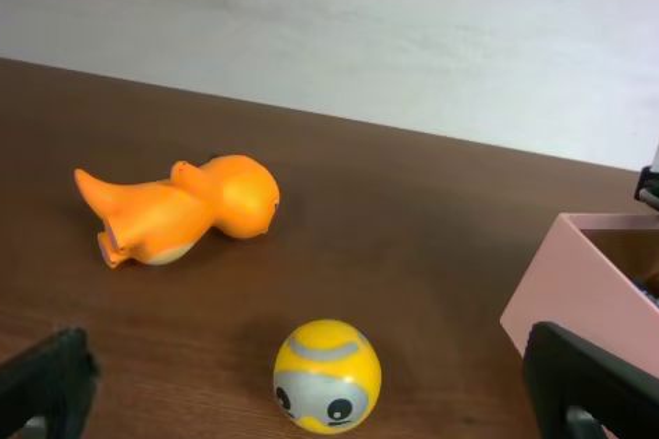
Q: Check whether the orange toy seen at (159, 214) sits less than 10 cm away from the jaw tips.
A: No
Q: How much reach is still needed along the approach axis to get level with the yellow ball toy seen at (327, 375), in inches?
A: 3.6 in
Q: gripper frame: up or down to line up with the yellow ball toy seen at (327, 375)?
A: Down
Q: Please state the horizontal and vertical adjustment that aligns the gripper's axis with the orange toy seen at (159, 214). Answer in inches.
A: Left 4.1 in; down 3.1 in
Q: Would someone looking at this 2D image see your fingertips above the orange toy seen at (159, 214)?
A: No
